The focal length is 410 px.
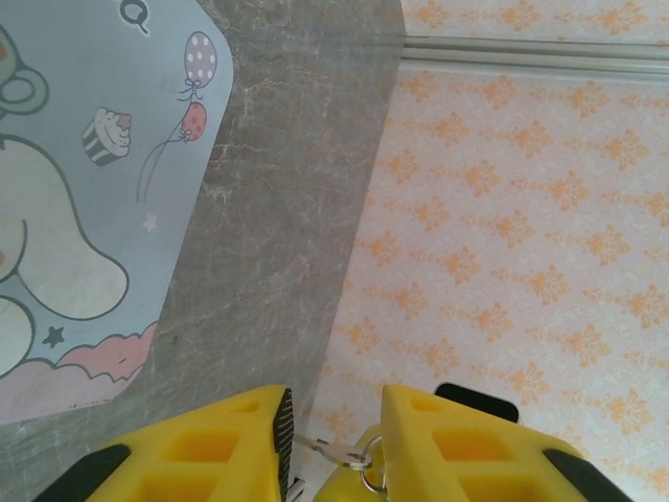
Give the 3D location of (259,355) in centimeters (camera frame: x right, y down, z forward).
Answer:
(-6.7, 10.0, 39.8)

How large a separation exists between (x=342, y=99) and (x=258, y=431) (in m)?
0.433

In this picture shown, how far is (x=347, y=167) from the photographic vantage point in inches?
20.34

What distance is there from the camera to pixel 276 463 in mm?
76

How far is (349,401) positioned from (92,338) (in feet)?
1.888

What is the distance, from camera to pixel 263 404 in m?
0.080

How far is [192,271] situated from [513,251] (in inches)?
19.59

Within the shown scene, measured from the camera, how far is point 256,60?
0.951ft

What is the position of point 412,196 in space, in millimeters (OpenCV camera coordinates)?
(135, -91, 669)

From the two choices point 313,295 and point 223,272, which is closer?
point 223,272

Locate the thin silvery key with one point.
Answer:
(332,451)

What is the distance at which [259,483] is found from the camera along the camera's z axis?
61 mm

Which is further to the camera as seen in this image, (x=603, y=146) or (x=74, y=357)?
(x=603, y=146)

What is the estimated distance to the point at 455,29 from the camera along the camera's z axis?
0.638 m

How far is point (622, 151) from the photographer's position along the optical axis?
585 millimetres

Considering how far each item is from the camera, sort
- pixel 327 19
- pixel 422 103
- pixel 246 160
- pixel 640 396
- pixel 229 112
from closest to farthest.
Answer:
pixel 229 112 < pixel 246 160 < pixel 327 19 < pixel 640 396 < pixel 422 103

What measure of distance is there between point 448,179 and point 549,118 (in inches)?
6.77

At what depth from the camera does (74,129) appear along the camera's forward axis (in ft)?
0.325
